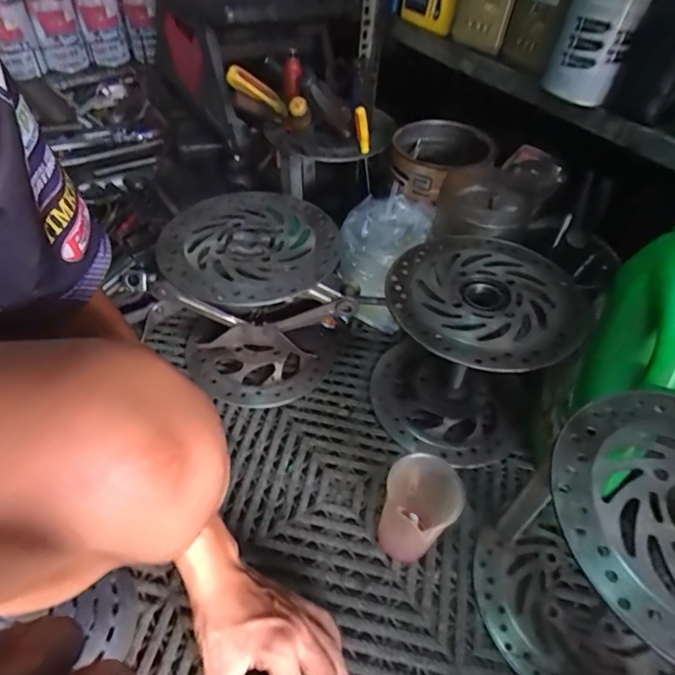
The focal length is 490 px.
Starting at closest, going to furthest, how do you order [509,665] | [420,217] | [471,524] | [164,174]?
1. [509,665]
2. [471,524]
3. [420,217]
4. [164,174]

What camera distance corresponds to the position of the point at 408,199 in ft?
2.436

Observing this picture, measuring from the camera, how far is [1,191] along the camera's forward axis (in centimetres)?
24.3

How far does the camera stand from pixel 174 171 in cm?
99.5

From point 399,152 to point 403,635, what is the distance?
61.6 cm

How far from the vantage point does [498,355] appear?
1.572 feet

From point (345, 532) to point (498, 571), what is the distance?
171 mm

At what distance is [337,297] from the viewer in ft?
2.052

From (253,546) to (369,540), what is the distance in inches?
5.10

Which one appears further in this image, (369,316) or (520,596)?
(369,316)

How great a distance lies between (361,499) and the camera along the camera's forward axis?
1.904ft

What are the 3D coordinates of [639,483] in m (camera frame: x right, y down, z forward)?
(0.224, 0.108, 0.361)

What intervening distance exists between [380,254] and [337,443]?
264 mm

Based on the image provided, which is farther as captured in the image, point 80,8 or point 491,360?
point 80,8

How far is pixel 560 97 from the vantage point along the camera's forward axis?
69.1cm

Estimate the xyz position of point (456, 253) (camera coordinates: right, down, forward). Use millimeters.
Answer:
(144, -102, 590)

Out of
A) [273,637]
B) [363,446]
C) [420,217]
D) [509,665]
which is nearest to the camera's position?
[273,637]

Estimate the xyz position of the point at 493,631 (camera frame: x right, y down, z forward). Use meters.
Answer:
(0.157, 0.296, 0.489)

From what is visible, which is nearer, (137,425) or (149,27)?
(137,425)

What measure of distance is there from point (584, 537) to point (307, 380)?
423 mm

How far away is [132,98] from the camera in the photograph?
1.178 m

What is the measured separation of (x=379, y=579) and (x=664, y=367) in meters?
0.361

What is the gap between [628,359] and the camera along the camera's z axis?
1.601 ft
